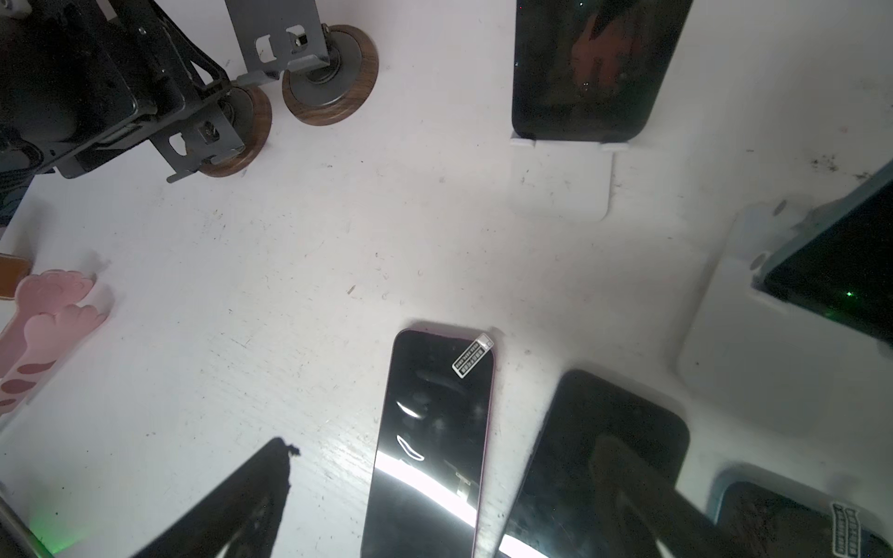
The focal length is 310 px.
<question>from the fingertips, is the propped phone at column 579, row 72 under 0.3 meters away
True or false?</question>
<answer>True.</answer>
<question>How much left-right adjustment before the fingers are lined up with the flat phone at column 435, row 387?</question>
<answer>Left by 0.007 meters.</answer>
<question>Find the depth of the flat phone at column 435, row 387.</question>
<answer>About 0.208 meters.</answer>
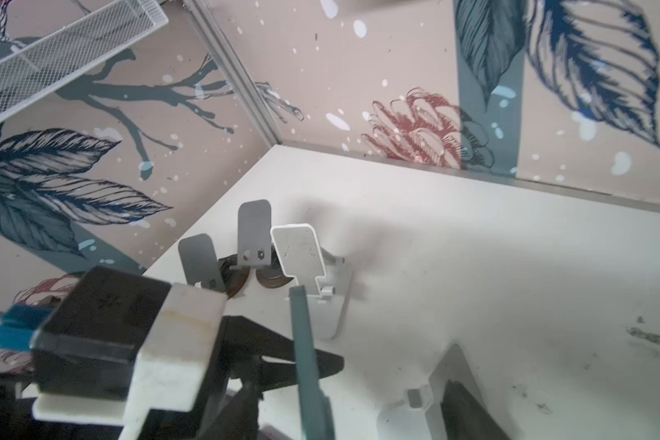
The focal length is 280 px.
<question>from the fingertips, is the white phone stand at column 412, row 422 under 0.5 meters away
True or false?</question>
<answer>True.</answer>
